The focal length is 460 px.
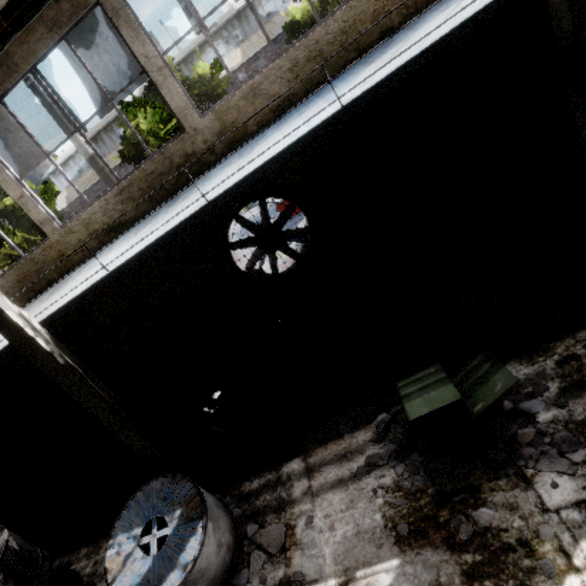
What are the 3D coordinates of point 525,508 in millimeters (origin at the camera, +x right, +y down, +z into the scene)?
(2681, 2564, 5462)

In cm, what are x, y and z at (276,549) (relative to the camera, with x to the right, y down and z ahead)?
(-26, 394, 652)

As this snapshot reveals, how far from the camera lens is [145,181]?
33.1ft

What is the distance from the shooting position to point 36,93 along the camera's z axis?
42.8 feet

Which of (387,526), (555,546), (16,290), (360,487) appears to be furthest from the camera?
(16,290)

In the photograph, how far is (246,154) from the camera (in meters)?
9.20

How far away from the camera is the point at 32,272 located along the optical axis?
10.7 meters

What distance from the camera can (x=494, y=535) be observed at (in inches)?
211

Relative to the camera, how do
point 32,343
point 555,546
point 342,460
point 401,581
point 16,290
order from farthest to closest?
point 16,290 → point 32,343 → point 342,460 → point 401,581 → point 555,546

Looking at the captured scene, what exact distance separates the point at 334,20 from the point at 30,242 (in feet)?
75.8

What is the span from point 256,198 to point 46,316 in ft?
16.9

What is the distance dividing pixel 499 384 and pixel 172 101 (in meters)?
7.89

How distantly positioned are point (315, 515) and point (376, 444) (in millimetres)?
1485

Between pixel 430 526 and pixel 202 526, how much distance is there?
10.3 ft

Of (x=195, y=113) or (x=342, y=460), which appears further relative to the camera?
(x=195, y=113)

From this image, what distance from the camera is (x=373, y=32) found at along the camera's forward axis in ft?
31.1

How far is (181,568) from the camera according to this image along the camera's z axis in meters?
5.92

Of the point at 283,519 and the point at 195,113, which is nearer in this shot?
the point at 283,519

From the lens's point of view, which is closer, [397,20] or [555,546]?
[555,546]

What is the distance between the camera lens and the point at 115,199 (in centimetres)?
1018

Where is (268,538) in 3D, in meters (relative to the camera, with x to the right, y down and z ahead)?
(-0.41, 3.90, 6.75)

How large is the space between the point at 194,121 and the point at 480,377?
7.28 m

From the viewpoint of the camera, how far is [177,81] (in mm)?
9428
